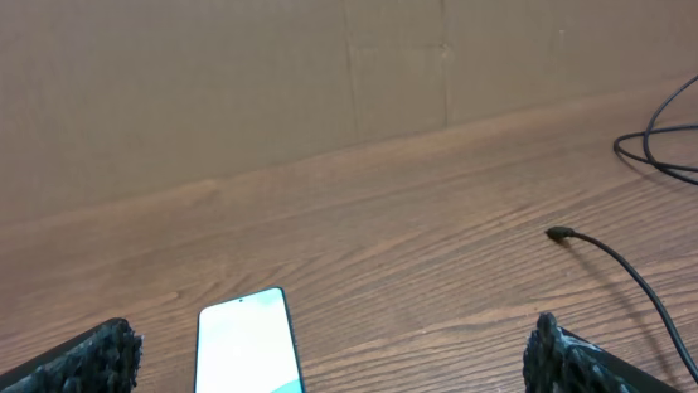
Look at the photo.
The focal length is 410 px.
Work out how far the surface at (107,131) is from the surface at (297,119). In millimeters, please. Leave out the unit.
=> 260
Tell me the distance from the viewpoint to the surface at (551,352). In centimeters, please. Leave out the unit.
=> 9
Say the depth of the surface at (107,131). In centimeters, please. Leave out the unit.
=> 54
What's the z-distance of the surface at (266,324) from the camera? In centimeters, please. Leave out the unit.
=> 33
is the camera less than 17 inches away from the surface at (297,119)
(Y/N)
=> N
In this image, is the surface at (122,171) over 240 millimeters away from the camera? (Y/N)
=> Y
